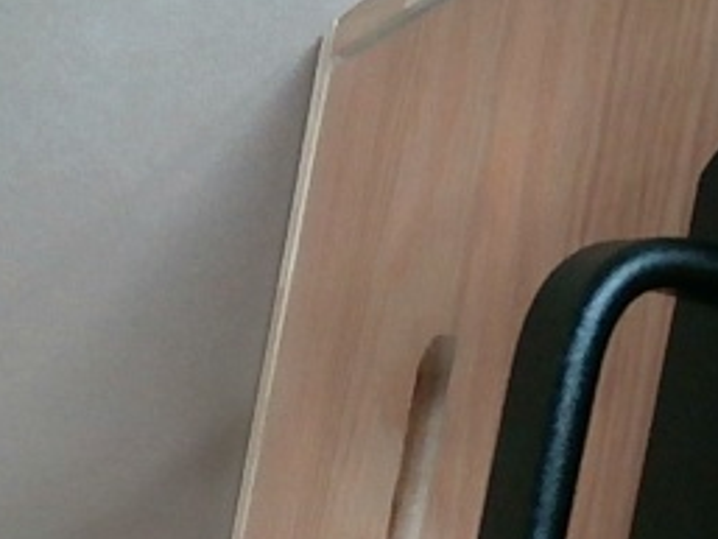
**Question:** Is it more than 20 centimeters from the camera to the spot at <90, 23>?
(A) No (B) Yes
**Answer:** B

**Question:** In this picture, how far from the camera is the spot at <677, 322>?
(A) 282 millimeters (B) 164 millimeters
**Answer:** B

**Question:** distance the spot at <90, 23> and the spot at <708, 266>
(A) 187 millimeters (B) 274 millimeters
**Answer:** B

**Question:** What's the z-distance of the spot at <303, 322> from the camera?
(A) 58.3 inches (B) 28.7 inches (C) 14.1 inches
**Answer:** C

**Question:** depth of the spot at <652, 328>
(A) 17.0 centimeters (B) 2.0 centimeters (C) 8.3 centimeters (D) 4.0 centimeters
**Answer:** A

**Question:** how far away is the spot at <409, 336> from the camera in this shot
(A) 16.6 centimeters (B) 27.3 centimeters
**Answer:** B

